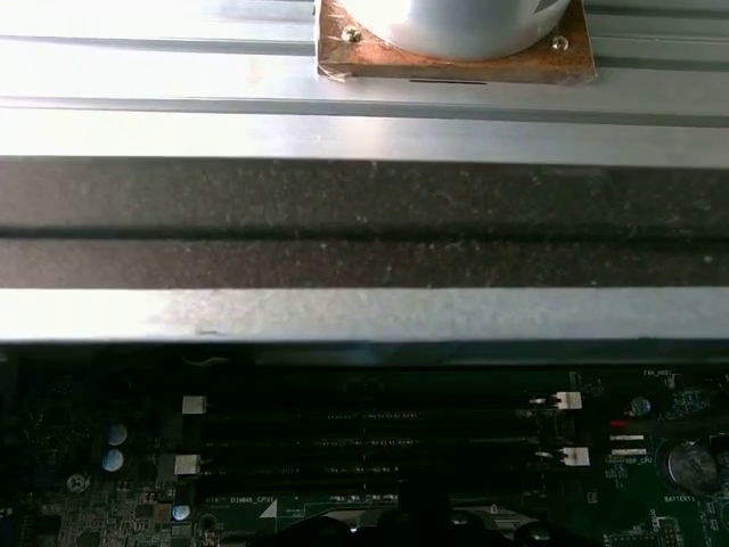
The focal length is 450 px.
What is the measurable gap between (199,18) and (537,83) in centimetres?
19.9

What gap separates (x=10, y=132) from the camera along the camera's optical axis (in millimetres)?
230

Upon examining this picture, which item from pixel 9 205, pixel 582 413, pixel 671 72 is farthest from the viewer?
pixel 671 72

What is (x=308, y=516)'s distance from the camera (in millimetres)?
171

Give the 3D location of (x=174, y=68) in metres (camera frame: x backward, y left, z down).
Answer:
(-0.248, 0.106, -0.117)

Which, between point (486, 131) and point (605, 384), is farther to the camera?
point (486, 131)

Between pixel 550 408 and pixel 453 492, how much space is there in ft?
0.169

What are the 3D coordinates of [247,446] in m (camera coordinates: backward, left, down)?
(-0.174, 0.046, 0.065)

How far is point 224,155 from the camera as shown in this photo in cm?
23.5

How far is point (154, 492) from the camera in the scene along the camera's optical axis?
17.0 cm

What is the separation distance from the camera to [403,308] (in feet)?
0.143

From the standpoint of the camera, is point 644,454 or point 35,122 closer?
point 644,454

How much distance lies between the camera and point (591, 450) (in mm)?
184

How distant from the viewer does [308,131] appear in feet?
0.793

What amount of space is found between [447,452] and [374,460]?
29mm

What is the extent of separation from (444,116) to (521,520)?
0.654 feet

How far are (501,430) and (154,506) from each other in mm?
137

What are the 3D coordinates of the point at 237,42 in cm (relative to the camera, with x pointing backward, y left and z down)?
(-25.5, 7.3, -13.5)

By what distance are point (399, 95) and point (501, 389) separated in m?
0.166

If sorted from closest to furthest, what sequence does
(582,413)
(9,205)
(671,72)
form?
(9,205), (582,413), (671,72)

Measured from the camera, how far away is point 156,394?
0.180 metres

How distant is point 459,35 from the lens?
236 millimetres

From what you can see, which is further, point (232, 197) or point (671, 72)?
point (671, 72)
